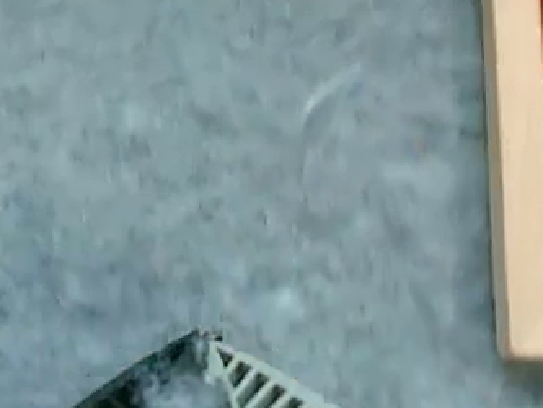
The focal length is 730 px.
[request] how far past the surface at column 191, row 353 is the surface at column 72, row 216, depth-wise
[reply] 51 millimetres
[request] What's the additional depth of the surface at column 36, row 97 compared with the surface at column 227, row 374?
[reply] 64 millimetres
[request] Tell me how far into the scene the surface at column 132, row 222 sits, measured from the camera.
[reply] 171 millimetres
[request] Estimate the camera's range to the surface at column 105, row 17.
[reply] 187 millimetres
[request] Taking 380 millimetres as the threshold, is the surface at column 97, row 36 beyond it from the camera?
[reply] no
